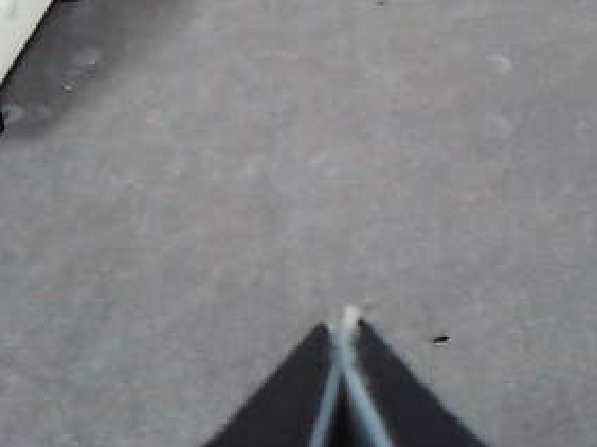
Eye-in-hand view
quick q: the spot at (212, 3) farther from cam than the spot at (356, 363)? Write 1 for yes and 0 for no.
1
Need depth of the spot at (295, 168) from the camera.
378 millimeters.
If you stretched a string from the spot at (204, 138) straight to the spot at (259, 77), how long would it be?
54 millimeters.
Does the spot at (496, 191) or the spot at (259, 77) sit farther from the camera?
The spot at (259, 77).
